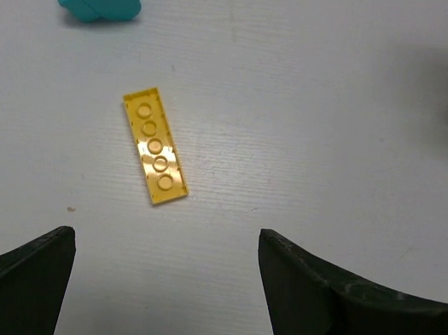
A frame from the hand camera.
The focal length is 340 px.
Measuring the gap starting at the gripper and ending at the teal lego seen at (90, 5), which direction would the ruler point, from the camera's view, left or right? Left.
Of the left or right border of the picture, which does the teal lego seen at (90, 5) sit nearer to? Left.
